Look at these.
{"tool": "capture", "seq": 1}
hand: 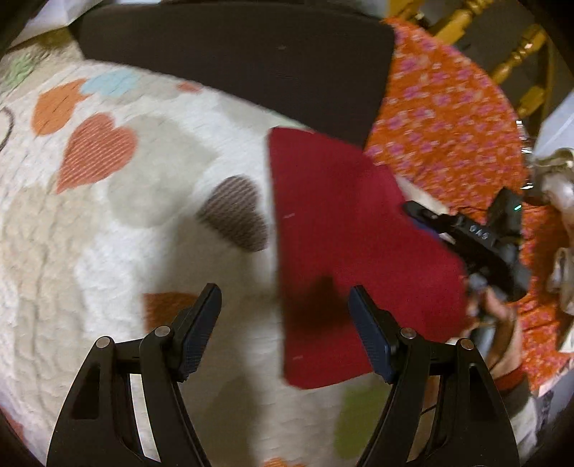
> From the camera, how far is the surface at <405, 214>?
22.3 centimeters
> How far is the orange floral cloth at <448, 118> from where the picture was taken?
32.0 centimeters
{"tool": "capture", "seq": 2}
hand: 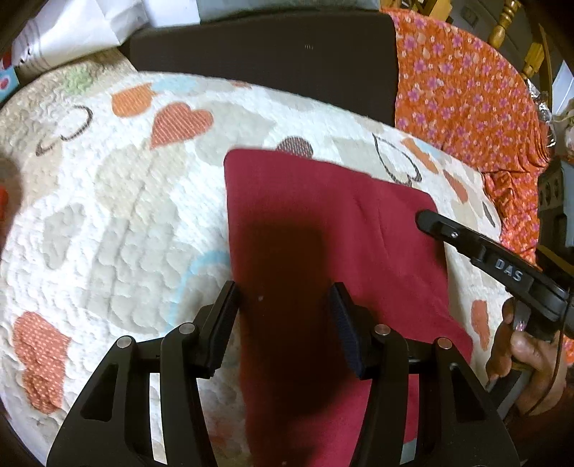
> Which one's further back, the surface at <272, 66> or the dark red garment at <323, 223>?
the surface at <272, 66>
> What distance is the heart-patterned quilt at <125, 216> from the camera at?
17.1 centimeters
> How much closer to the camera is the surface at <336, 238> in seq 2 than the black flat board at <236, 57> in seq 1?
9.2 centimeters
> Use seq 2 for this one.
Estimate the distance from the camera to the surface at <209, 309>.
9.4 centimeters
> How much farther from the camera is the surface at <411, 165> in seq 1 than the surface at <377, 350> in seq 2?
38.6 centimeters
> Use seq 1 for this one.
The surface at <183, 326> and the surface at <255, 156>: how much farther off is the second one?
17.4 centimeters
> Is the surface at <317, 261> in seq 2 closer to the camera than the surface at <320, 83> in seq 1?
yes
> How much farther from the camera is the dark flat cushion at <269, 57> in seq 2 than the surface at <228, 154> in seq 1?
9.9 centimeters
